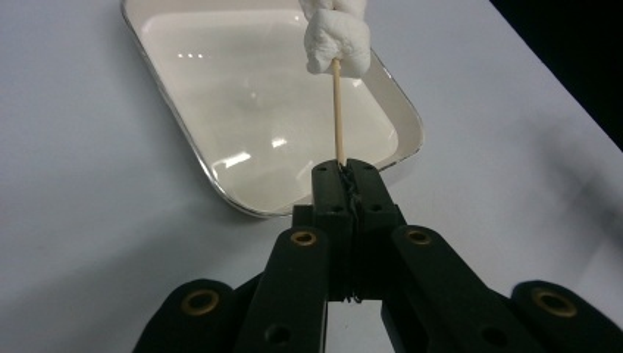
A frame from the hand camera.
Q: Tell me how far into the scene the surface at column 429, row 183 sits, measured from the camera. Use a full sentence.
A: By my estimate, the surface at column 429, row 183 is 22.1 cm from the camera.
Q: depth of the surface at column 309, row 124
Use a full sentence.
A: The camera is separated from the surface at column 309, row 124 by 19.5 cm.
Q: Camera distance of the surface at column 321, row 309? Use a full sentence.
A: By my estimate, the surface at column 321, row 309 is 5.3 cm from the camera.
